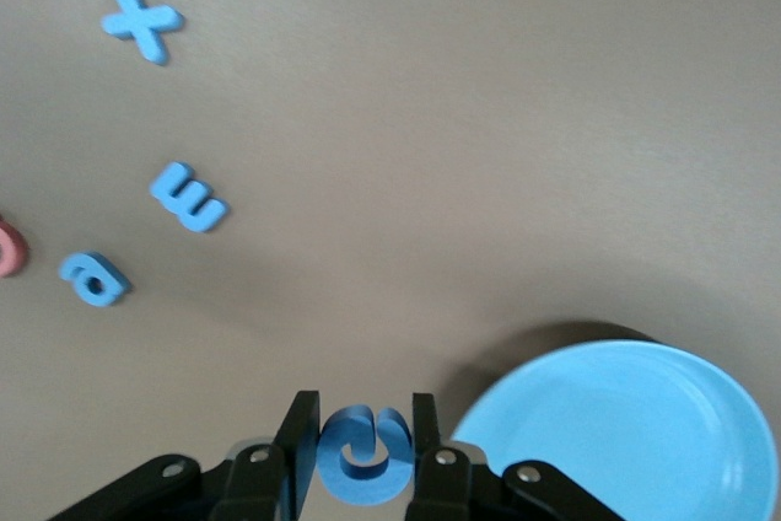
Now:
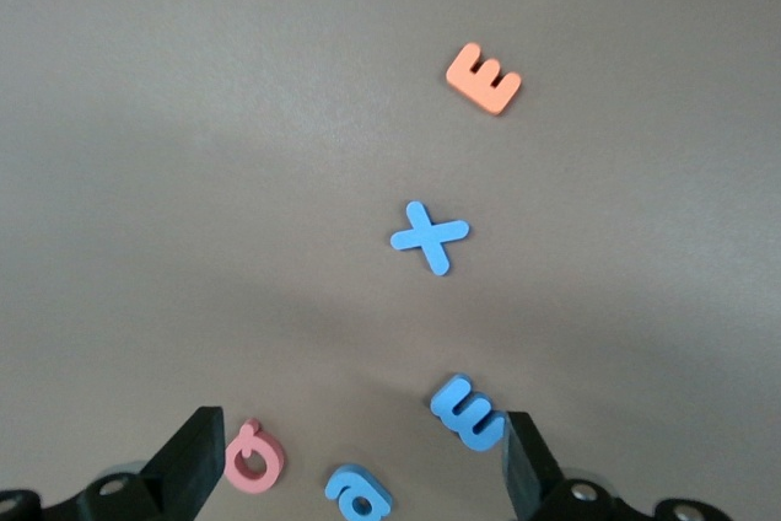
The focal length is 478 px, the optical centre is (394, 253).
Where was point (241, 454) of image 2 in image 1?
out of view
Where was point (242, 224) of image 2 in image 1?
out of view
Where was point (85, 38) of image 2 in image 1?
out of view
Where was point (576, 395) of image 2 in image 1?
[286, 183]
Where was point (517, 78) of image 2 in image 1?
out of view
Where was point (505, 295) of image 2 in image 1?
[219, 87]
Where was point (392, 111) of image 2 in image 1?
out of view
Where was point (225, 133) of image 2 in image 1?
out of view
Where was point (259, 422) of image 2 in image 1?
out of view
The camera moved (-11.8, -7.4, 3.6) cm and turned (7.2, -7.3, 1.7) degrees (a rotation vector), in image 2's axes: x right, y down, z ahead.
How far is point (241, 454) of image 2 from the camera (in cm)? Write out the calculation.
Match in image 1: out of view, so can't triangulate
Depth by eye ≈ 26.1 cm
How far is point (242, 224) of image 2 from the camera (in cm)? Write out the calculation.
Match in image 1: out of view, so can't triangulate
Depth by eye ≈ 25.1 cm
